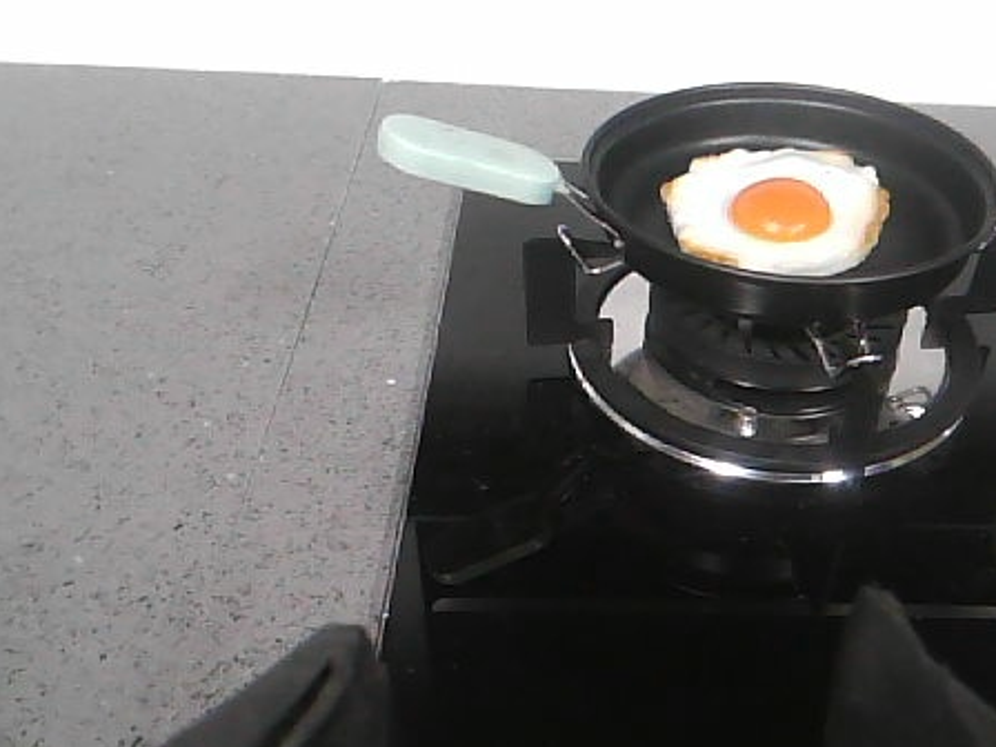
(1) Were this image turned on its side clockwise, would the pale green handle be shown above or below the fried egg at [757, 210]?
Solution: above
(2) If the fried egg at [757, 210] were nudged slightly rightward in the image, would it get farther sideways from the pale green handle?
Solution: yes
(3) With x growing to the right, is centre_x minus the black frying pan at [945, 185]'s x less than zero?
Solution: yes
